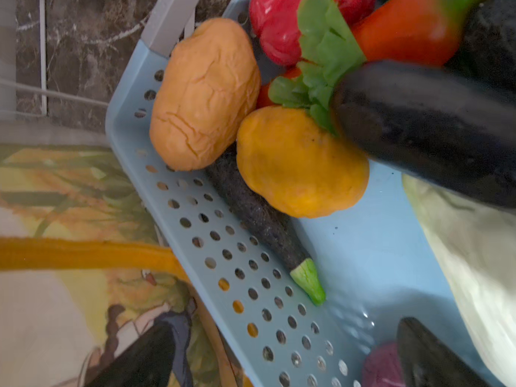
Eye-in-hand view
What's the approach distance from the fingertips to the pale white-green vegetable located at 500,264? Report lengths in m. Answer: Around 0.02 metres
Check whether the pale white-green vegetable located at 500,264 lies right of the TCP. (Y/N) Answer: Y
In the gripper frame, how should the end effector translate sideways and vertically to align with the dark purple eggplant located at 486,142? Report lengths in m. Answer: Right by 0.07 metres and up by 0.06 metres
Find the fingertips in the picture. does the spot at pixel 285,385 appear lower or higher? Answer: Lower
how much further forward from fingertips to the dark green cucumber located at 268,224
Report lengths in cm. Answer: Around 9 centimetres
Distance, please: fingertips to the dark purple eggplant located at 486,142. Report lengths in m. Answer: Around 0.10 metres
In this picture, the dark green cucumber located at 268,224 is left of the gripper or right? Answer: Left
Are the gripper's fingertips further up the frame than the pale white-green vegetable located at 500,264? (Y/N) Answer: N
